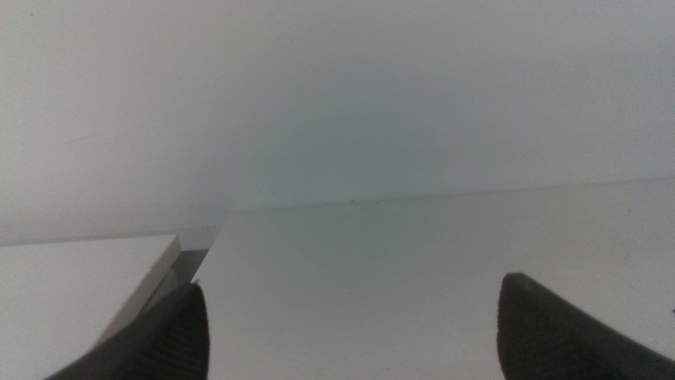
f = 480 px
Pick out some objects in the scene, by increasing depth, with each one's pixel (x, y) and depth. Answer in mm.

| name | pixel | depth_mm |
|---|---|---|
| white cabinet | [396, 289] | 469 |
| white cabinet | [59, 301] | 510 |

